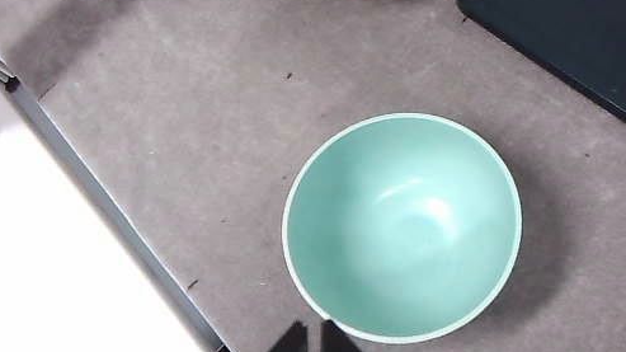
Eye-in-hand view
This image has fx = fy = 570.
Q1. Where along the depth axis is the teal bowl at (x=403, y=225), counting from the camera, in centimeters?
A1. 33.8 cm

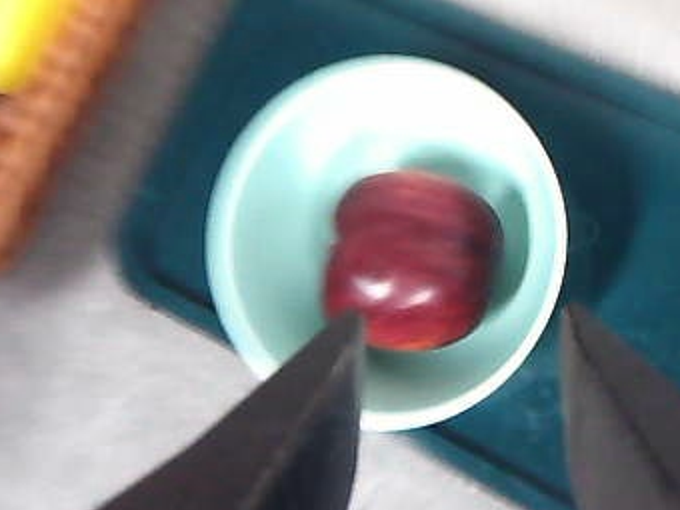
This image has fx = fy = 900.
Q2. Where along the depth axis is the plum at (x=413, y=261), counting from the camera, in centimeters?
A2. 30.0 cm

